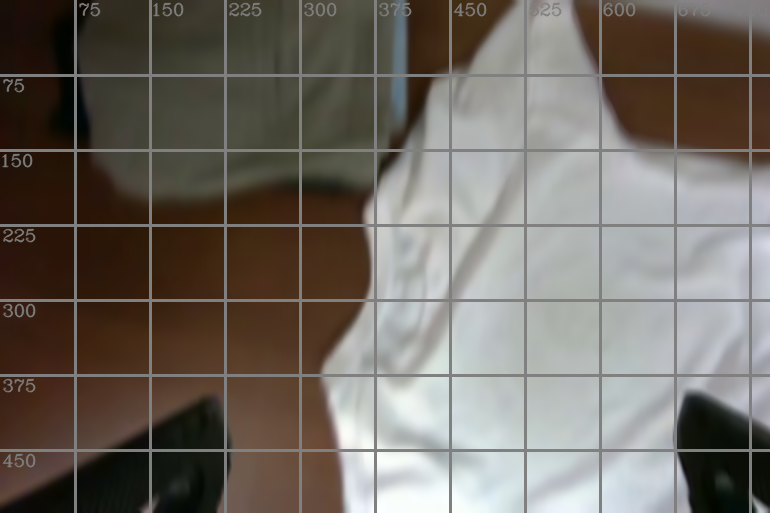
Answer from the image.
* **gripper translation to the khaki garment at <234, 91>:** 19.8 centimetres to the left / 2.5 centimetres up / 36.2 centimetres forward
